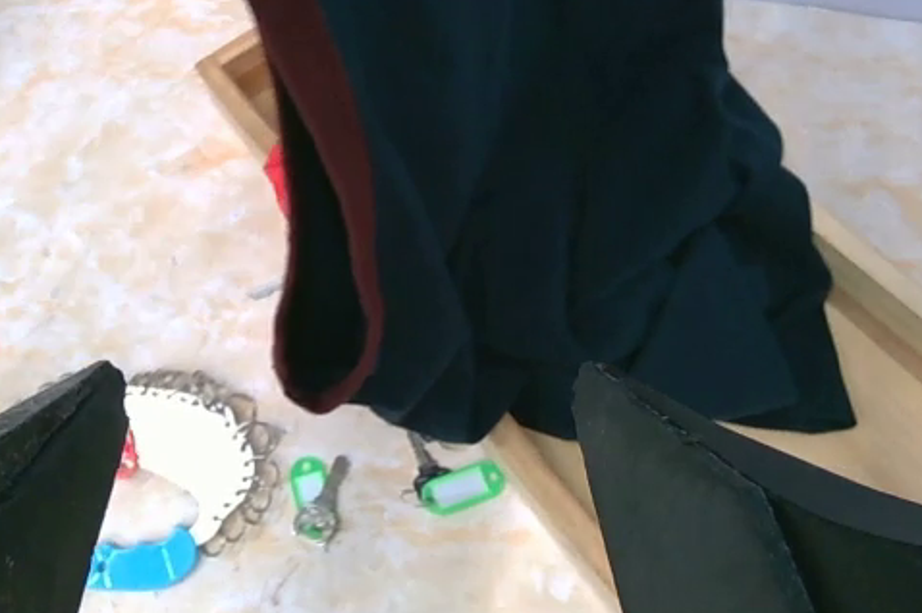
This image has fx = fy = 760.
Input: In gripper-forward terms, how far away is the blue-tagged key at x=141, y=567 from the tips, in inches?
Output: 2.9 in in the pointing direction.
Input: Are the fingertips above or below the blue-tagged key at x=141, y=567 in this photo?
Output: The fingertips appear above the blue-tagged key at x=141, y=567 in the photo.
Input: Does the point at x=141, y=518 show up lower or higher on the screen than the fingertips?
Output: The point at x=141, y=518 is lower in the frame.
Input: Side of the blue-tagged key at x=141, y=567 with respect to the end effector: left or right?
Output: That's left.
